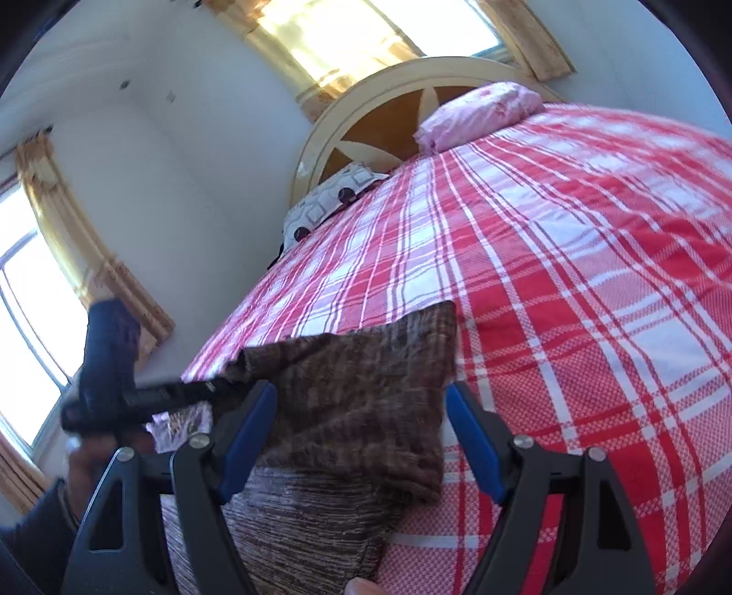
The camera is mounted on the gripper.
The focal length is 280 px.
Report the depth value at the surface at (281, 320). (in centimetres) 49 cm
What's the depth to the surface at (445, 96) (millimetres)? 1088 mm
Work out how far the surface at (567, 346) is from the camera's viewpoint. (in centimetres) 13 cm
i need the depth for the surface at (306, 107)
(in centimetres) 132 cm
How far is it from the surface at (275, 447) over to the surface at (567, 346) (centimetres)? 22 cm
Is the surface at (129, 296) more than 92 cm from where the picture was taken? yes
